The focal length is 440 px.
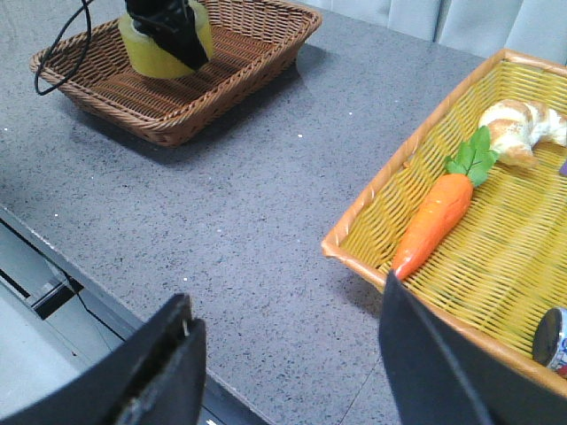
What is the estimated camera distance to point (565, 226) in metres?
0.436

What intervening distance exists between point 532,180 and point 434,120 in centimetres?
12.7

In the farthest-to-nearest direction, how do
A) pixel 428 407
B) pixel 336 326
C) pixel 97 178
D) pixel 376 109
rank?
1. pixel 376 109
2. pixel 97 178
3. pixel 336 326
4. pixel 428 407

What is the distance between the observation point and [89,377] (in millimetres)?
75

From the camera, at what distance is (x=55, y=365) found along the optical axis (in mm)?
1178

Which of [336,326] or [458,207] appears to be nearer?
[336,326]

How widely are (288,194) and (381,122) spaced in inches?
7.16

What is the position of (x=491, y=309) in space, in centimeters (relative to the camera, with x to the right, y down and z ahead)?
(17.5, 8.9, 36.7)

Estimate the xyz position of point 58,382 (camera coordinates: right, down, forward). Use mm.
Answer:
(-580, 468, 1146)

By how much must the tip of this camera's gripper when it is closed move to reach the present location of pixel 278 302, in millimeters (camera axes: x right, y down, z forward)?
(-5, 55, 264)

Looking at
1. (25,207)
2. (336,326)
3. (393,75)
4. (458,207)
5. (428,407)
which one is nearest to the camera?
(428,407)

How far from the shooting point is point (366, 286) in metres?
0.392

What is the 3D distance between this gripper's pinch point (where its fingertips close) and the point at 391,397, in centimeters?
25.0

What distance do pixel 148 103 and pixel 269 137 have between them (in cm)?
16.9

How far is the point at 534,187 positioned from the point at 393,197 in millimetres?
177

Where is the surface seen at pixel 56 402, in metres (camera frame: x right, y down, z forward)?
(-0.035, 0.031, 0.068)

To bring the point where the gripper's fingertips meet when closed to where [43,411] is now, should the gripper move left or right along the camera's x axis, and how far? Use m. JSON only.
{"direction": "left", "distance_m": 0.038}

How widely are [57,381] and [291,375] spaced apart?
41.66 inches

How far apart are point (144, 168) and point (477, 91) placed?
39.1 centimetres

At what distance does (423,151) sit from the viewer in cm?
45.3

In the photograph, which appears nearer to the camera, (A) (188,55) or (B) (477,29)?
(A) (188,55)

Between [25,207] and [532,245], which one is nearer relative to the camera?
[532,245]

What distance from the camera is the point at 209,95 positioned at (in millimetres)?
493

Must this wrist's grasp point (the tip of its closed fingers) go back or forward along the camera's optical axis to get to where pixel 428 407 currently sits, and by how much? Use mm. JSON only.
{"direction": "back", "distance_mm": 34}

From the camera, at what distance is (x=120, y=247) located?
42.1 cm

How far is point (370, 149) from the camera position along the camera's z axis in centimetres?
53.0

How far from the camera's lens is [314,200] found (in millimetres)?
468
